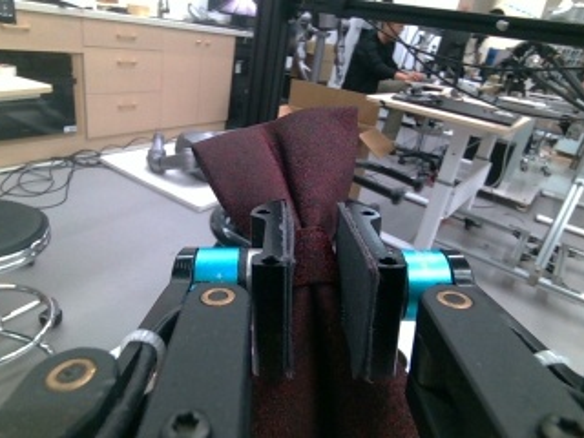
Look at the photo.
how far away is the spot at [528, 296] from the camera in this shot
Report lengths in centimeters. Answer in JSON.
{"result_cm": 179.4}
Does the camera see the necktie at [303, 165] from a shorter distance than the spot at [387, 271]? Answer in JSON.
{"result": false}
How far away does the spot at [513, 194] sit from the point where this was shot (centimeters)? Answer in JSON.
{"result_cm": 288.7}
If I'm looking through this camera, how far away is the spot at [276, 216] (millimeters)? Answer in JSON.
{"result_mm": 103}
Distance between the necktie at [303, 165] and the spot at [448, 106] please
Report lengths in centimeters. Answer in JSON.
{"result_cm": 187.7}
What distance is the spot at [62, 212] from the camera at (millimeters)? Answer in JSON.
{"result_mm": 1768}
